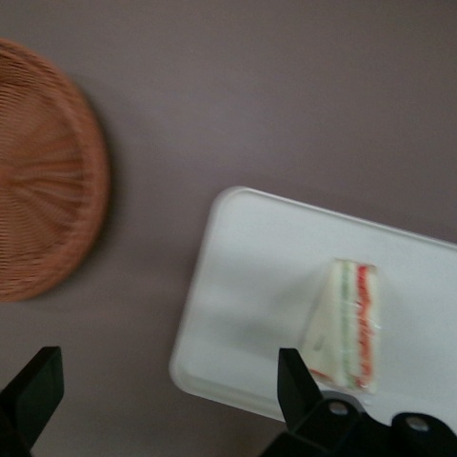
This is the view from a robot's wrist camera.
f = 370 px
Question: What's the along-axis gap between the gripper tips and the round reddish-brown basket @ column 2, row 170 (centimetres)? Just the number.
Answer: 30.1

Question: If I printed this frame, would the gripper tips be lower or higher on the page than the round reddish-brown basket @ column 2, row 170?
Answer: Lower

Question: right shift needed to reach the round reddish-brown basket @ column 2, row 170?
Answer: No

